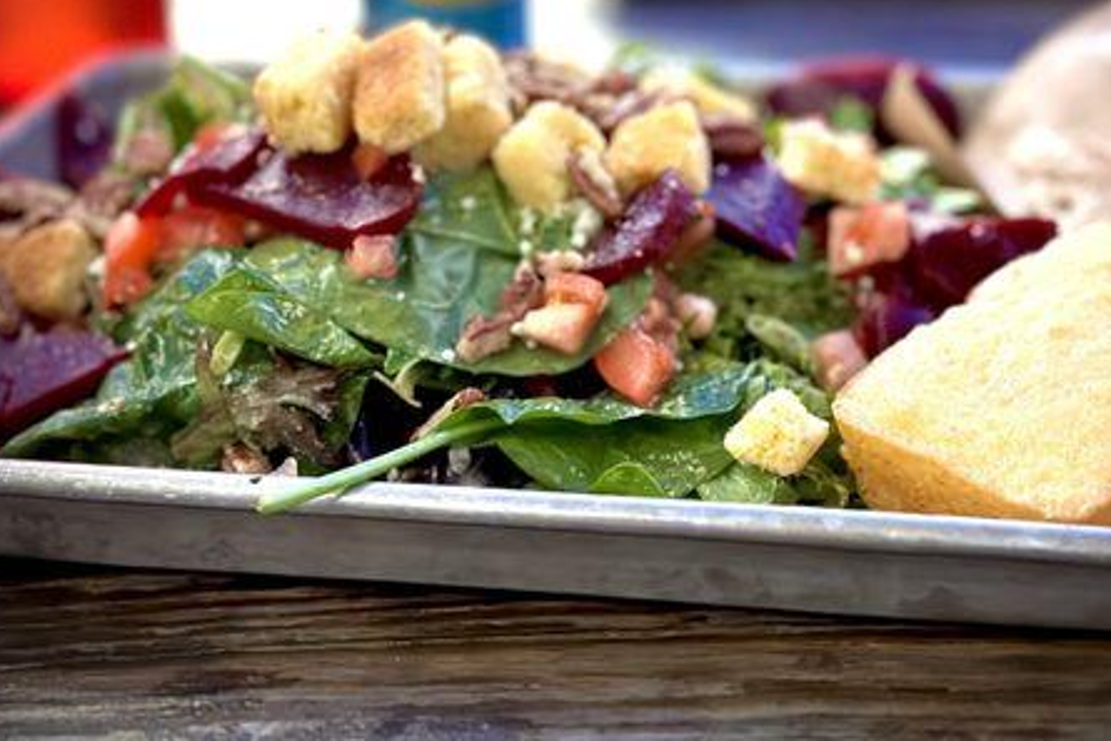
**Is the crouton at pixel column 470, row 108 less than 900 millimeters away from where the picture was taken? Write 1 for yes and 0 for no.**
1

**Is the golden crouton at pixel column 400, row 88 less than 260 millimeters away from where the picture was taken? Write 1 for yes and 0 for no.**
0

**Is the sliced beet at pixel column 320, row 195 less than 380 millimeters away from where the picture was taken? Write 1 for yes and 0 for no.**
0

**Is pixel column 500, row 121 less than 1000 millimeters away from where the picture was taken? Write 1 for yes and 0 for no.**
1

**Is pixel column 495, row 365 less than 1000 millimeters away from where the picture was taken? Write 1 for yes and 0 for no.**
1

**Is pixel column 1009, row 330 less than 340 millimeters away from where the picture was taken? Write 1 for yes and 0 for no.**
0

